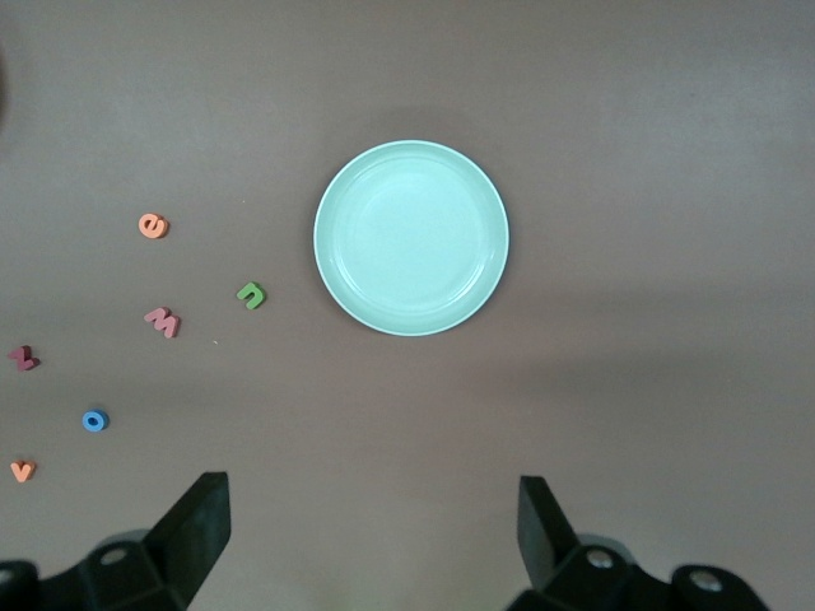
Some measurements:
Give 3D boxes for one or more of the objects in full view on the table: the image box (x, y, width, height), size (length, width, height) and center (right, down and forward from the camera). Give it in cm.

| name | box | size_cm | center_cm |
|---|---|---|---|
| turquoise plate | [315, 140, 194, 196] | [19.5, 19.4, 2.1] | [0.4, -6.8, 51.7] |

